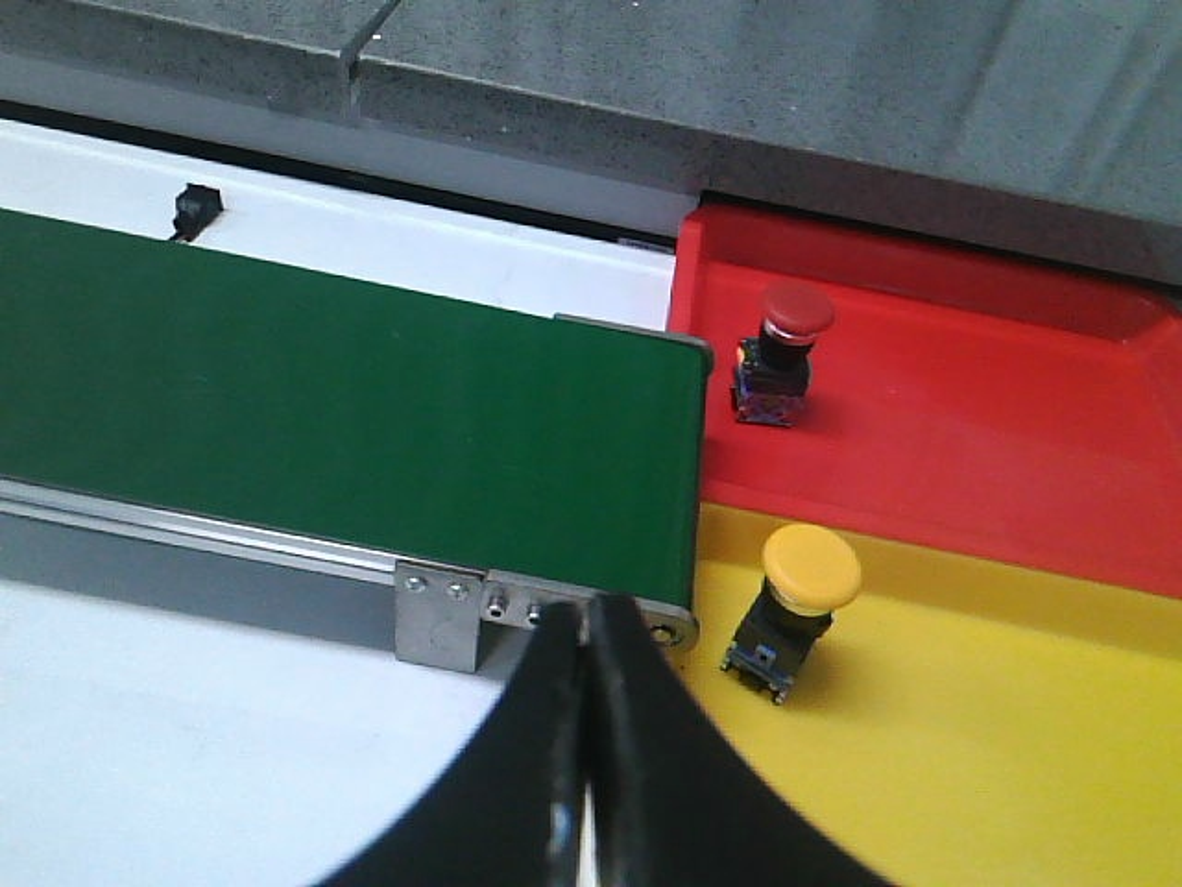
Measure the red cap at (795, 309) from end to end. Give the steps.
Real size ≈ 3.5 cm
Edge pixels: (763, 306), (833, 314)
Size in the image = √((833 - 763)² + (314 - 306)²) = 70 px
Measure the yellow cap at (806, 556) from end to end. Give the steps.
Real size ≈ 3.6 cm
Edge pixels: (791, 525), (833, 609)
Size in the image = √((833 - 791)² + (609 - 525)²) = 94 px
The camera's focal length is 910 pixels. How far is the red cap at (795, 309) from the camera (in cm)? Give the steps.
Depth = focal length · real size / size in the image = 910 · 3.5 / 70 = 45.5 cm
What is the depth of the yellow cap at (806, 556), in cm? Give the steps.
Depth = focal length · real size / size in the image = 910 · 3.6 / 94 = 34.9 cm
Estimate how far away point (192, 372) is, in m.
0.380
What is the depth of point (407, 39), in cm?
56.4
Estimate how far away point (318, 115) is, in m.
0.572
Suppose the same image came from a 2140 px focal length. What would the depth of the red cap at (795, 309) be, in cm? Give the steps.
Depth = focal length · real size / size in the image = 2140 · 3.5 / 70 = 107.0 cm
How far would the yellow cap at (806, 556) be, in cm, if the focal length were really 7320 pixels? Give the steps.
Depth = focal length · real size / size in the image = 7320 · 3.6 / 94 = 280.3 cm
